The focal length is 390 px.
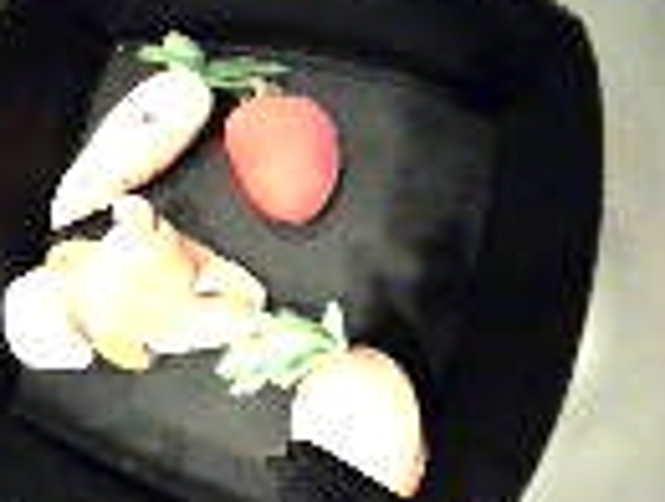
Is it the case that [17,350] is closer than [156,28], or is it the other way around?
[17,350]

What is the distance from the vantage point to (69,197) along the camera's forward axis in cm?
25.4

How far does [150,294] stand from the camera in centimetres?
21.5

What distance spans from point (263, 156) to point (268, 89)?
0.068 metres

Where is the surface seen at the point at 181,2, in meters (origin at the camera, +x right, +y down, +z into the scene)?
(-0.097, -0.203, 0.272)

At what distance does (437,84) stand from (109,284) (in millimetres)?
304

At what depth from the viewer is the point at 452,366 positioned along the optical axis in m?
0.294

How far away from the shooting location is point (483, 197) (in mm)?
326

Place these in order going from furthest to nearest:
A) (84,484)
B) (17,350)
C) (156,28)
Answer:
(156,28) > (84,484) > (17,350)

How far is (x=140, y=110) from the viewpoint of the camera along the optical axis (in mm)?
251

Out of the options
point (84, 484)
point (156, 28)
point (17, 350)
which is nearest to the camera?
point (17, 350)

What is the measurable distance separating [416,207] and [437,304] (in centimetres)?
7.4

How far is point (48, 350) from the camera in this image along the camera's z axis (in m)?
0.199

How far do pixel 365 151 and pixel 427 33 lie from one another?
0.332ft

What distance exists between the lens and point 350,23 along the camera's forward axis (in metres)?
0.283

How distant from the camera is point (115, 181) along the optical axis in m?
0.258

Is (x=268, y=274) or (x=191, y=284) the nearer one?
(x=191, y=284)

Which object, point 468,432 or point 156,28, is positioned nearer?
point 468,432

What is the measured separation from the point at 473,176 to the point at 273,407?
240mm

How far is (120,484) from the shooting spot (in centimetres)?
24.0

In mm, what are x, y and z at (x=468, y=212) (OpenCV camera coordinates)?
(108, -31, 323)

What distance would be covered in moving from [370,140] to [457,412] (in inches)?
8.14

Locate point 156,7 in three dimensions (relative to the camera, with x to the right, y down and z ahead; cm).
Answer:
(-12.1, -20.8, 27.6)
